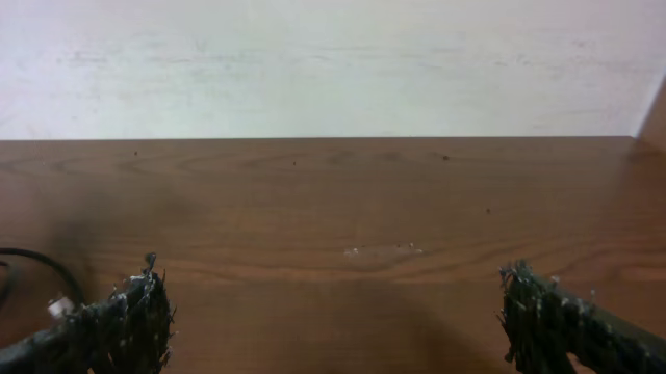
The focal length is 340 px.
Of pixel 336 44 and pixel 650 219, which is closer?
pixel 650 219

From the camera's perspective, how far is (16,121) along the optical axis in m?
0.594

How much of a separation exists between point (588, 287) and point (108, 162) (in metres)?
0.665

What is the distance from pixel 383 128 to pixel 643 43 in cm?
42.2

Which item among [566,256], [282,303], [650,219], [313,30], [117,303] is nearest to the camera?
[117,303]

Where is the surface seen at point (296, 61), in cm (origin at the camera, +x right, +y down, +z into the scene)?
(-5.4, -20.0, 54.4)

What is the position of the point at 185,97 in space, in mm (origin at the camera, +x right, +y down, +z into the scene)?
(-245, -151, 572)

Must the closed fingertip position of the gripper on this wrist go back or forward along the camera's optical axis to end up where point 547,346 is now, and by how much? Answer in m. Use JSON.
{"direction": "back", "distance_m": 0.022}

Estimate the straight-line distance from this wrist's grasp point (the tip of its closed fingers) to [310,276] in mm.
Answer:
240

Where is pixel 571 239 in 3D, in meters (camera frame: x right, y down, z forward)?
(0.263, 0.059, 0.363)

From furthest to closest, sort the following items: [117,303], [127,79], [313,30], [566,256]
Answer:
1. [127,79]
2. [313,30]
3. [566,256]
4. [117,303]

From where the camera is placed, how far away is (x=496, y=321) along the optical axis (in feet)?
0.915

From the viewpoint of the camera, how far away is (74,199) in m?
0.458

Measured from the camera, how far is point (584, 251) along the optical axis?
347 mm

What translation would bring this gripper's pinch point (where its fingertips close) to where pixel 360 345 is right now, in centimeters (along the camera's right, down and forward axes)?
(2.4, 9.1, 17.0)

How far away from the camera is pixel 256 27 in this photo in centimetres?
51.8

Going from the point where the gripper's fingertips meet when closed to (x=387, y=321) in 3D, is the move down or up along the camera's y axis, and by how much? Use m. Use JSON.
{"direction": "down", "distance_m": 0.079}

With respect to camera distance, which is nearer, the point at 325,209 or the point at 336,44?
the point at 325,209

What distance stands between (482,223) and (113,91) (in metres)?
0.607

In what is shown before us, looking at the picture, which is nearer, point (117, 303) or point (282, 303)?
point (117, 303)

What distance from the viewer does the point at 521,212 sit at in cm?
40.8

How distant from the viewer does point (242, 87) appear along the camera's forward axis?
0.564m

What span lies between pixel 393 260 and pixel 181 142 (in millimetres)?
455

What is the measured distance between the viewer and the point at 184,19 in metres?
0.512

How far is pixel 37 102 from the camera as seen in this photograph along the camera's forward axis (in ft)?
1.894

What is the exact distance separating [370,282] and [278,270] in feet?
0.302

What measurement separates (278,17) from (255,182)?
255 mm
